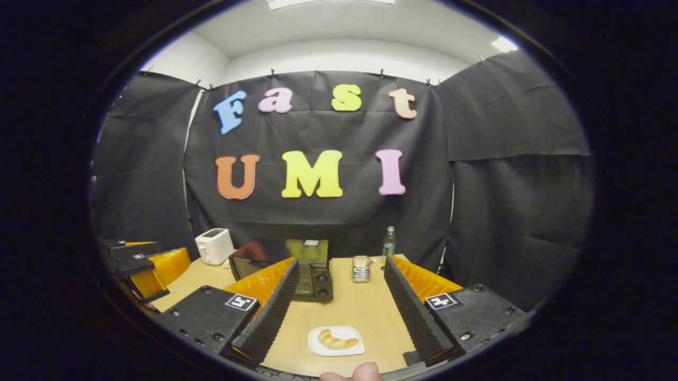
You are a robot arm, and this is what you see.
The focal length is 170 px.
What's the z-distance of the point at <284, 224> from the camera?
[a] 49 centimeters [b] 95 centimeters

b

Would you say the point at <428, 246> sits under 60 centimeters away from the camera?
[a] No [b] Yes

a

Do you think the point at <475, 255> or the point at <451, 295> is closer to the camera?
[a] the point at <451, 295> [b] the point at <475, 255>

a

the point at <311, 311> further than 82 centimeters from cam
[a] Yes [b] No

b

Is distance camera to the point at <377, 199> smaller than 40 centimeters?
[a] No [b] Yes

a

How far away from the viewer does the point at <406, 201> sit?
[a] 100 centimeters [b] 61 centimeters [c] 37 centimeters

a

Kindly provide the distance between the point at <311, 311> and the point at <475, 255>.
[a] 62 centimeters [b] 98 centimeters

b

